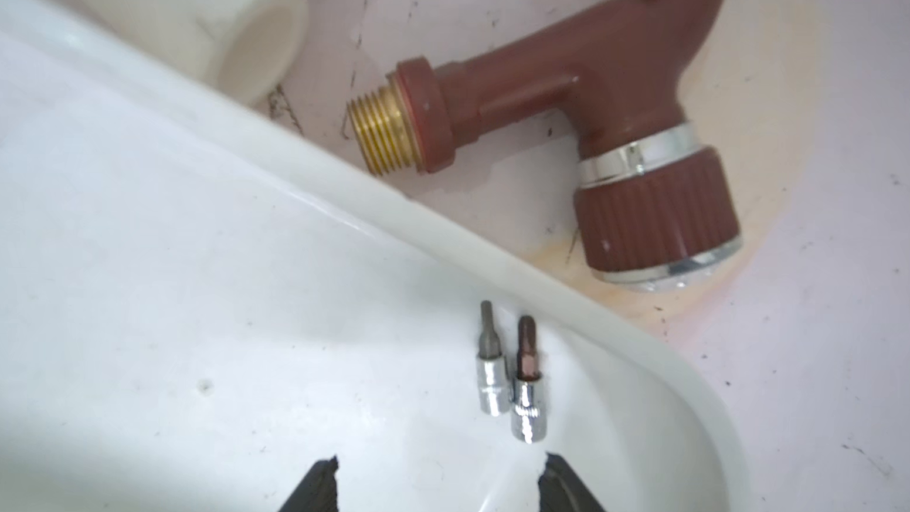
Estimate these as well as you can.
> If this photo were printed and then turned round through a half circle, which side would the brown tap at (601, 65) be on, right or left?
left
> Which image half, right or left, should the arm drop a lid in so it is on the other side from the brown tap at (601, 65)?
left
